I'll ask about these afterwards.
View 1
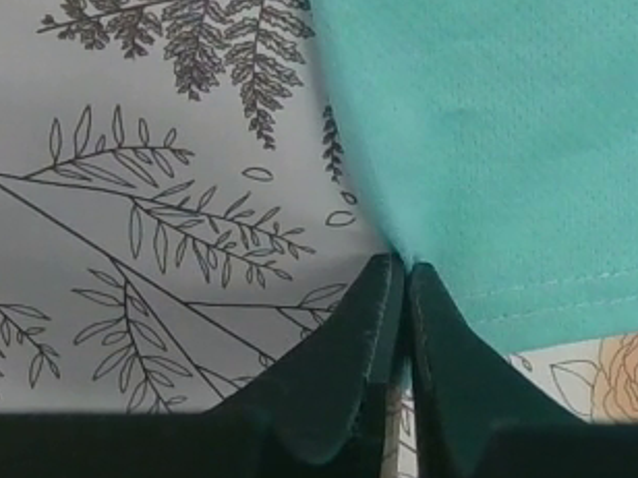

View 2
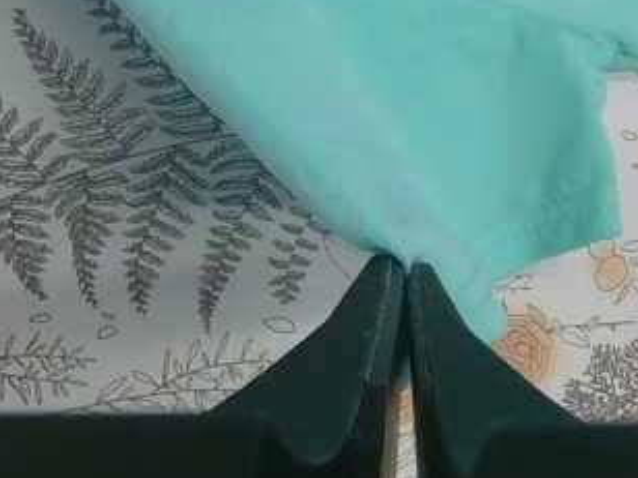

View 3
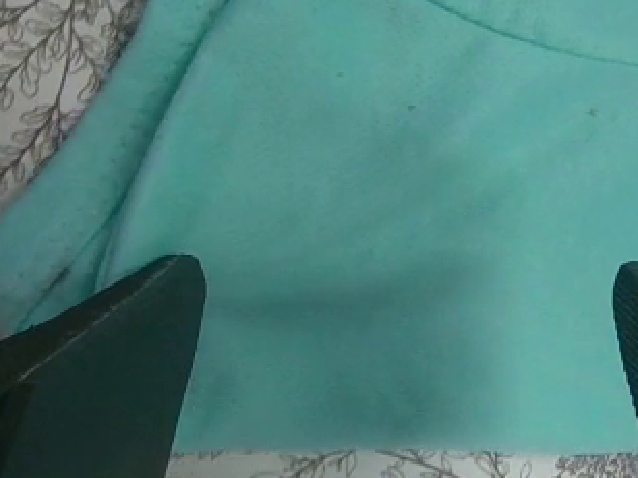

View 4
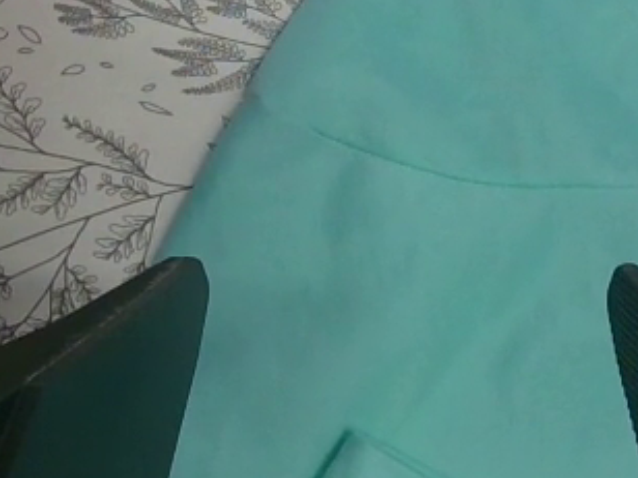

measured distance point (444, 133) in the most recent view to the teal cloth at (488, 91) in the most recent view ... 2.3 centimetres
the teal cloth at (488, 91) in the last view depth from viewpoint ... 26.9 centimetres
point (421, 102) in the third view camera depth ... 17.5 centimetres
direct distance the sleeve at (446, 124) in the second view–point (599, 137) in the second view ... 4.4 centimetres
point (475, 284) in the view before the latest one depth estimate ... 18.5 centimetres
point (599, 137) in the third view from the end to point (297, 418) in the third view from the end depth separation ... 14.5 centimetres
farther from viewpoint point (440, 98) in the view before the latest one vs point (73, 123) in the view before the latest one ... point (440, 98) in the view before the latest one
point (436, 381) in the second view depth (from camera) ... 8.9 centimetres
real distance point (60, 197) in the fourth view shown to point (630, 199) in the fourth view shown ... 19.2 centimetres
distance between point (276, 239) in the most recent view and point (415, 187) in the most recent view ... 4.9 centimetres
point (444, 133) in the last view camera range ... 26.3 centimetres
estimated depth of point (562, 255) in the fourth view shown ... 27.7 centimetres
